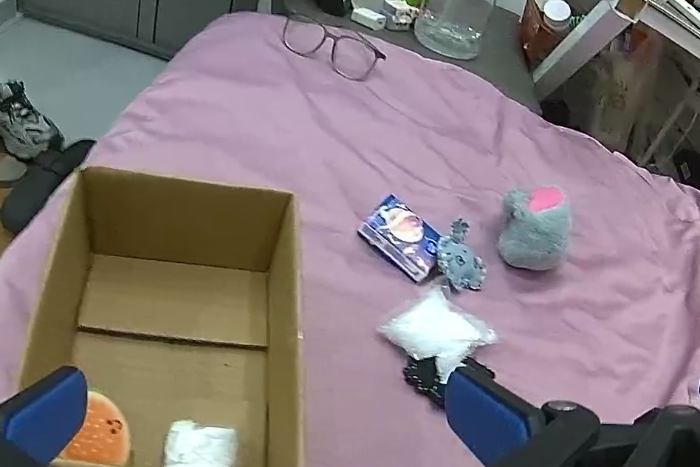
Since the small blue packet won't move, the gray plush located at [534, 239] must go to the left in the image to meet it.
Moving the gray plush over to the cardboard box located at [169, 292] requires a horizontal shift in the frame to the left.
